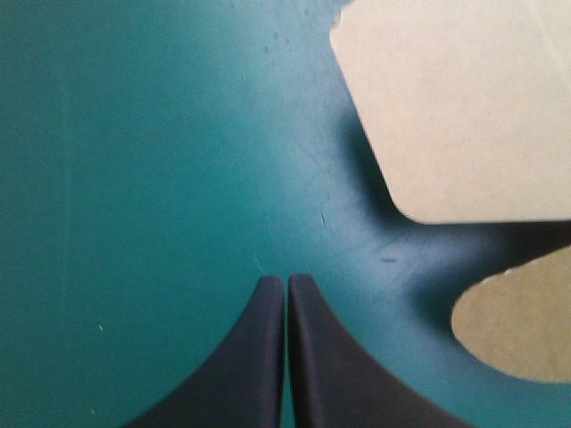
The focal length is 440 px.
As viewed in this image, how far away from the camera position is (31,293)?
310 millimetres

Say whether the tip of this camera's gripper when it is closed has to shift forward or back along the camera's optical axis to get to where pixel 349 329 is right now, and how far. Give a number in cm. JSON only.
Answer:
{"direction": "forward", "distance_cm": 16.3}

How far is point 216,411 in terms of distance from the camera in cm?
6.1

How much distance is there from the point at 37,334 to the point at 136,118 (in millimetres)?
165

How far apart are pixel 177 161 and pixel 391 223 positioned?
0.15 m

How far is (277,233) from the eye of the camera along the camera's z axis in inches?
11.77

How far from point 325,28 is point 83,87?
0.18 meters

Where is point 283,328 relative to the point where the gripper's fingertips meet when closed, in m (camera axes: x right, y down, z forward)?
(-0.001, 0.000, -0.020)

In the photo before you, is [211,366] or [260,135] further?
[260,135]

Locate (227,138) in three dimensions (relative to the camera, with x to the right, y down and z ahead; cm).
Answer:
(-3.9, -3.8, 31.5)

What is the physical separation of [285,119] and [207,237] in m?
0.10

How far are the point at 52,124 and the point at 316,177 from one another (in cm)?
20.1

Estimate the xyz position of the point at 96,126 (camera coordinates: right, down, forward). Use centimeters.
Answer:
(-13.7, -4.8, 32.7)

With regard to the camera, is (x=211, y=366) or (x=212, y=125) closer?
(x=211, y=366)

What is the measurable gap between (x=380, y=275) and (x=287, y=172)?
0.09 meters

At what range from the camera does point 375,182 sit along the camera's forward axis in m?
0.30

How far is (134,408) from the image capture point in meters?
0.29

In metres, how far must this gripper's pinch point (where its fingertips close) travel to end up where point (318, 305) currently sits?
0.02

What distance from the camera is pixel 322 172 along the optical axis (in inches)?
11.93

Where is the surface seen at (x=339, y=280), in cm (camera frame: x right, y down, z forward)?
(3.7, 5.8, 28.9)

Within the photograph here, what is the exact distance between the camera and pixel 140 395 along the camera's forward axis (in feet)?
0.95

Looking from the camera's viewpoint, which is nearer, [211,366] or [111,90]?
[211,366]

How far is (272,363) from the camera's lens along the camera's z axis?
7.7cm

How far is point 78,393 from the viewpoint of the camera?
0.29 metres

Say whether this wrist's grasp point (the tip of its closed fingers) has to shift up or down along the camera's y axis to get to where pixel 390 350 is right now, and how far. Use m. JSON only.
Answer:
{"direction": "down", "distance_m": 0.068}
